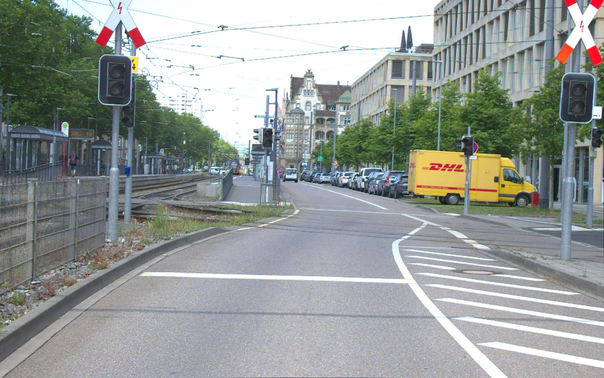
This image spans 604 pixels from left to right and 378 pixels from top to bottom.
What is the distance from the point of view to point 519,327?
34.0ft

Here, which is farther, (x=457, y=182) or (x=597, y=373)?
(x=457, y=182)

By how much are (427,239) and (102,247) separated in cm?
1012

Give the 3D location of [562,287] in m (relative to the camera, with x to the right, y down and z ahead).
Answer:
(3.44, 1.33, 14.13)

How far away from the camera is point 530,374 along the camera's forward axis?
8107 millimetres

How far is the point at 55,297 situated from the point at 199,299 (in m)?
1.79

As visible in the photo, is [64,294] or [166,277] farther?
[166,277]

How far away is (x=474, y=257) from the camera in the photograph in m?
18.9

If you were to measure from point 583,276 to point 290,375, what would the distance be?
310 inches

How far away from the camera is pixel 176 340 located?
9143 millimetres

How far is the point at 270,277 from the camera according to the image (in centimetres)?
1437

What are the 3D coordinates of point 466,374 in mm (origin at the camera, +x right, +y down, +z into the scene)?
(1223, 1379, 7905)

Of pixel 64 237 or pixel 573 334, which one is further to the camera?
pixel 64 237

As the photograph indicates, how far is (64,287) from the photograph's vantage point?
1121 centimetres

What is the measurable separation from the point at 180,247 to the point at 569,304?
7.67 metres

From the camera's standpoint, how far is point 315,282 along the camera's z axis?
1383cm

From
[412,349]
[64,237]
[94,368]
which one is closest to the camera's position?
[94,368]

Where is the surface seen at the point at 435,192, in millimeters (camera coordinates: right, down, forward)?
(7083, 376, 56142)

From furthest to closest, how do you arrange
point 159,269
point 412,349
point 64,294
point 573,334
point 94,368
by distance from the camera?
point 159,269
point 64,294
point 573,334
point 412,349
point 94,368

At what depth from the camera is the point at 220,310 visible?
36.3 feet

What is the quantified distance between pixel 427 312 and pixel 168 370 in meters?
4.02

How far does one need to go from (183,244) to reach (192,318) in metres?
8.06

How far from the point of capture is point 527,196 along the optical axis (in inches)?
2231
